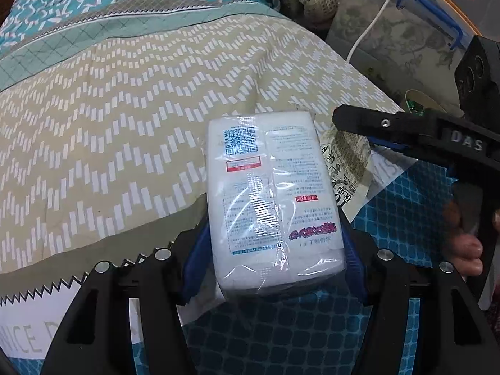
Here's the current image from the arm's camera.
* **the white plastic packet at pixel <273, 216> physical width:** 6.0 cm.
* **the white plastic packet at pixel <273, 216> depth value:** 9.5 cm.
